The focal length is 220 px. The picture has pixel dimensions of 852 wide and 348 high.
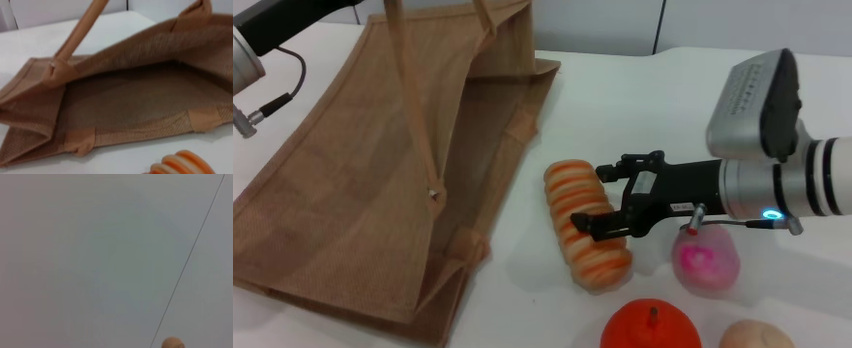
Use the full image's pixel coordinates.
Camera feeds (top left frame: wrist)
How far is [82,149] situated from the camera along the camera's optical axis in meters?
0.24

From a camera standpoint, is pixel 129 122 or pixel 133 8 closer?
pixel 129 122

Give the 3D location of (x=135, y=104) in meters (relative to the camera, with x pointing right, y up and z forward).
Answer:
(0.023, -0.024, 0.298)

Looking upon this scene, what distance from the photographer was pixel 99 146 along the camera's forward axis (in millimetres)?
244

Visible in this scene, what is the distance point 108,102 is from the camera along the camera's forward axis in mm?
308

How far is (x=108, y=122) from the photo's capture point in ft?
0.89

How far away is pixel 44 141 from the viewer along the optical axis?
0.24 m

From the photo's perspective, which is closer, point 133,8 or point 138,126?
point 138,126

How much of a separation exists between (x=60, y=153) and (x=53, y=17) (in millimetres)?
647

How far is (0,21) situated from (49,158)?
0.67 metres

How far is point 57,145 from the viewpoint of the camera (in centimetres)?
24.4

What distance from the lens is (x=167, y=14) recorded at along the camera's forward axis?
62.5 cm

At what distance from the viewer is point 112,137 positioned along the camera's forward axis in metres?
0.25

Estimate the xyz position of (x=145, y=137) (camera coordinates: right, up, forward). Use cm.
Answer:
(3.0, -5.6, 24.8)

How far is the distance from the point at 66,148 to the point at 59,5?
0.65 metres

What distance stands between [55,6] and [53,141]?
0.63 meters

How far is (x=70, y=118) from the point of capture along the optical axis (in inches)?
11.07

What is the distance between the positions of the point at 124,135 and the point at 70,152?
0.201 feet

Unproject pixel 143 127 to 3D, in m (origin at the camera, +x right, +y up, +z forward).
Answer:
(0.029, -0.048, 0.261)

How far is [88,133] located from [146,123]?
0.07 m

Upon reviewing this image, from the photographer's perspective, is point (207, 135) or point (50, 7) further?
point (50, 7)
